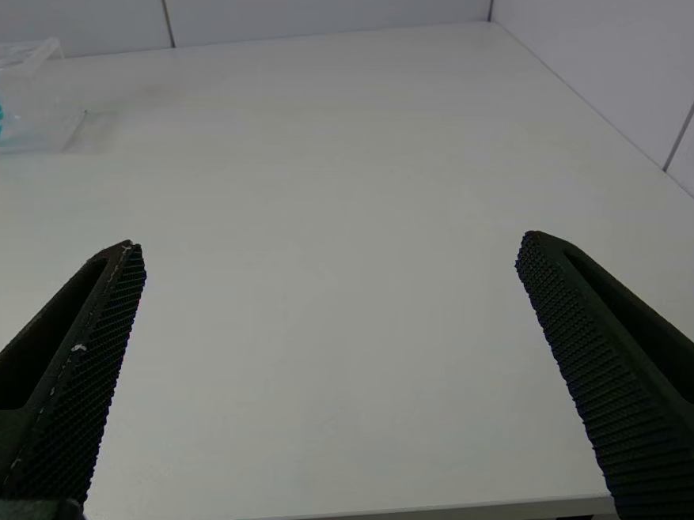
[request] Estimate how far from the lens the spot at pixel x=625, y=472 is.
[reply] 8.7 centimetres
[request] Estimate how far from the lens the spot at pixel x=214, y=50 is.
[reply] 67.0 centimetres
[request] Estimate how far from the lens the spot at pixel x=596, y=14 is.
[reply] 49.4 centimetres
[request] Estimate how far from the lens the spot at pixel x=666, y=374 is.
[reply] 9.0 centimetres
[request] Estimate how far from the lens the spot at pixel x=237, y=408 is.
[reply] 26.4 centimetres
